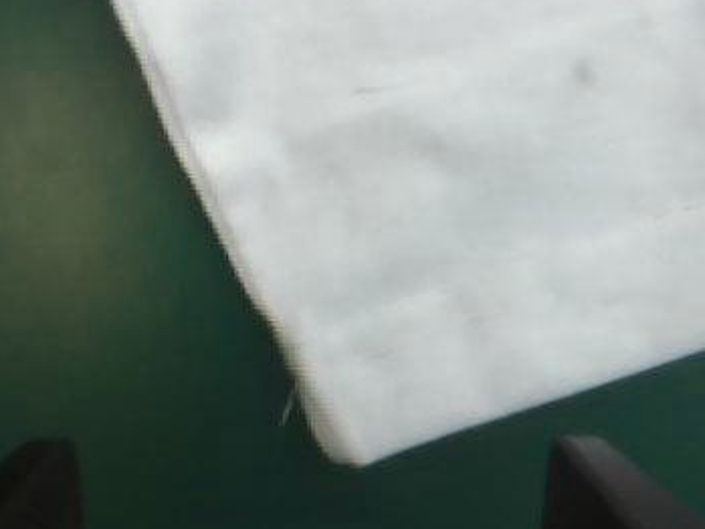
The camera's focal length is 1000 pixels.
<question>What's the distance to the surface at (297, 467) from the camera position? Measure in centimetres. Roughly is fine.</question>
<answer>18</answer>
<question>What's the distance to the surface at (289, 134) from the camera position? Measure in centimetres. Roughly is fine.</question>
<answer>16</answer>
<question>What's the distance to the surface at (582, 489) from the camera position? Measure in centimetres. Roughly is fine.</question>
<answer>10</answer>
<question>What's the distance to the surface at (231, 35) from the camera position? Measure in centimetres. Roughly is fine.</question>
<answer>16</answer>
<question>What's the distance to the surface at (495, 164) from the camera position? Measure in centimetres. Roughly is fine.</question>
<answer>16</answer>
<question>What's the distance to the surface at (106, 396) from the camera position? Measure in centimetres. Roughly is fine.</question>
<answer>18</answer>
